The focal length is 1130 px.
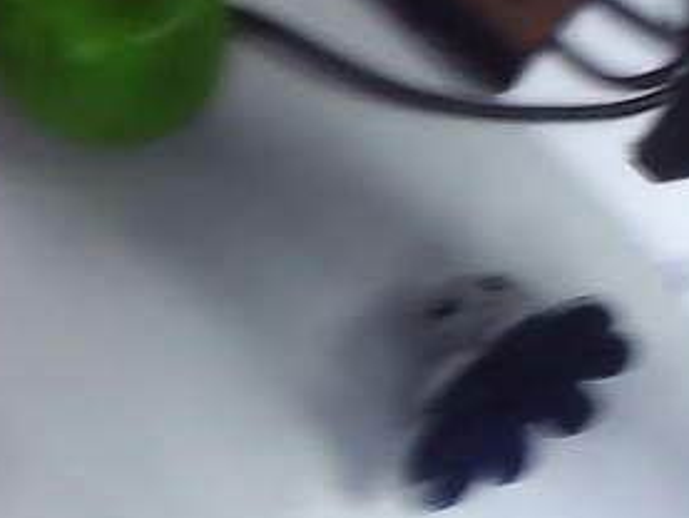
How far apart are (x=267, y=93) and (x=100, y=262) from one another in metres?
0.095

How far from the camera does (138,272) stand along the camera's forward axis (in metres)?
0.405

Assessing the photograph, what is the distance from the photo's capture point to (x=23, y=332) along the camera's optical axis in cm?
38.6

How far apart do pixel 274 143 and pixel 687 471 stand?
208mm

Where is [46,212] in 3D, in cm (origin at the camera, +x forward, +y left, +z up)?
(40.5, 9.8, 1.5)

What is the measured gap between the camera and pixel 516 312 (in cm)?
38.5

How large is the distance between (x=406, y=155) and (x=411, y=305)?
64mm

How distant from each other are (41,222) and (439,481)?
158 mm

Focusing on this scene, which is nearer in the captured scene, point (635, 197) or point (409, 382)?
point (409, 382)

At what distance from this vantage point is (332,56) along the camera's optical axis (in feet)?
1.487

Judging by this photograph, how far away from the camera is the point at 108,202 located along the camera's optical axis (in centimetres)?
41.2

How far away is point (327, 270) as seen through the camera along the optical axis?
42.7 centimetres

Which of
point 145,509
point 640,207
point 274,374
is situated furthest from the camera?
point 640,207

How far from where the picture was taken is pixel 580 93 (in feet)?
1.630

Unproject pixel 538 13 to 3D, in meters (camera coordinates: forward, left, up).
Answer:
(0.463, -0.079, 0.100)

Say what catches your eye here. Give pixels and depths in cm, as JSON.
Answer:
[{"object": "blurred octopus", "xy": [486, 389], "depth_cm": 37.5}]

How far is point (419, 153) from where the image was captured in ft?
1.510

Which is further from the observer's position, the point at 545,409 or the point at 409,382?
the point at 409,382
